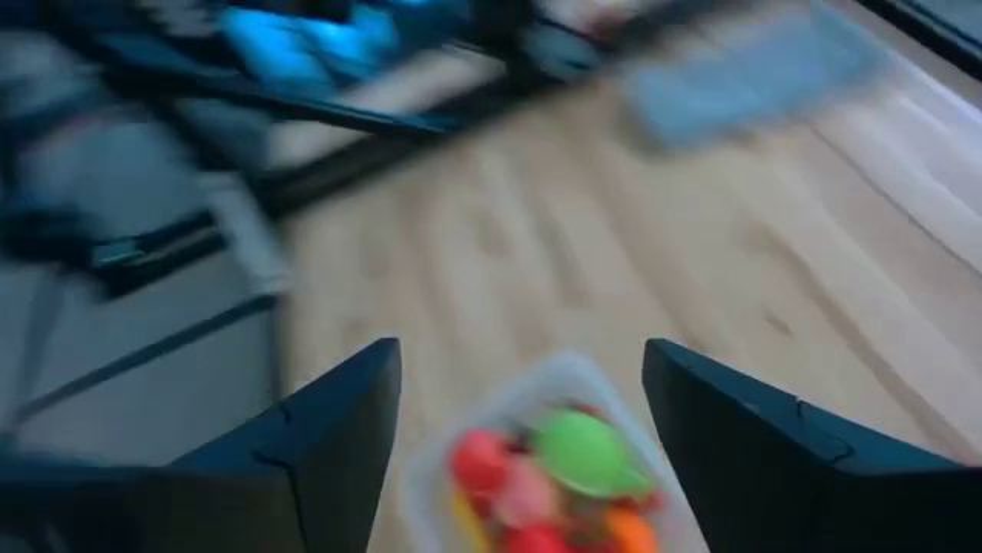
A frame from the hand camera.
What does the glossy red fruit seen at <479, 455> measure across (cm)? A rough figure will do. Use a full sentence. To fit around the glossy red fruit seen at <479, 455>, the fingers should spread 4 cm.
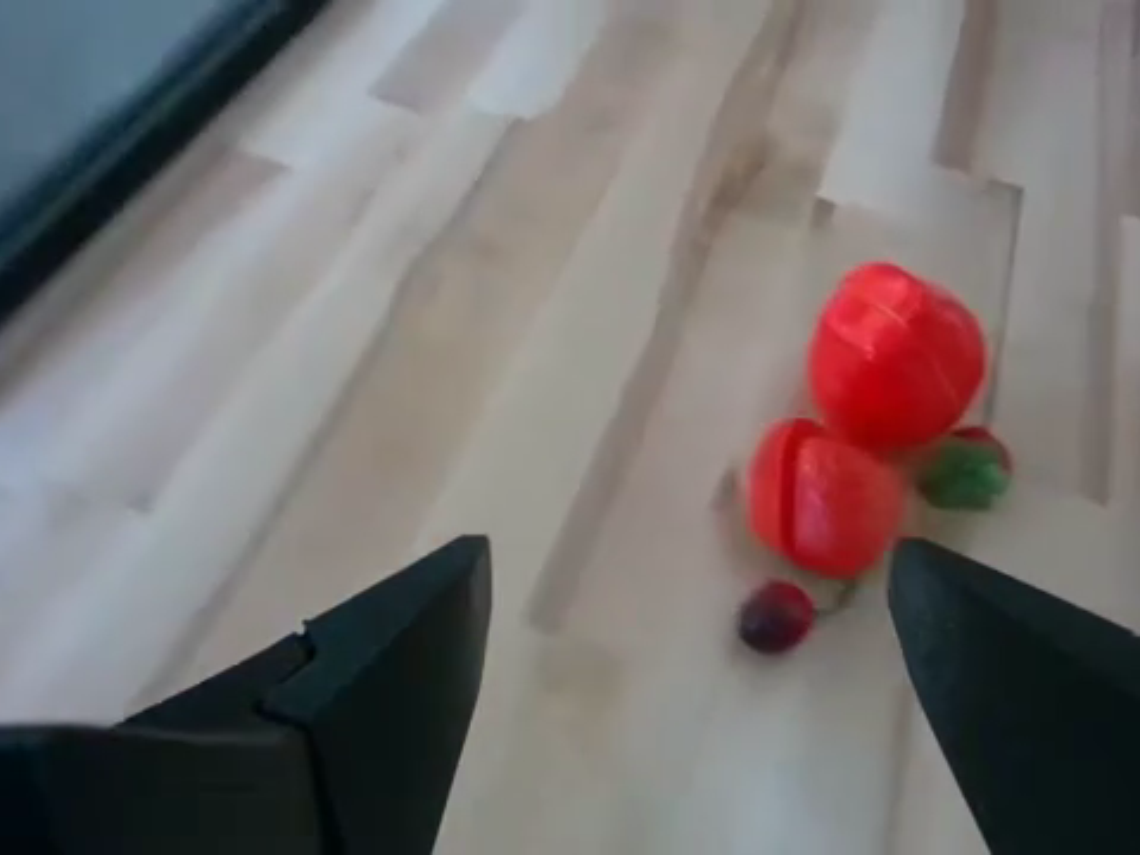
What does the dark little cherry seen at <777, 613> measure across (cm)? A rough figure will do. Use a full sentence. To fit around the dark little cherry seen at <777, 613>, the fingers should spread 2 cm.
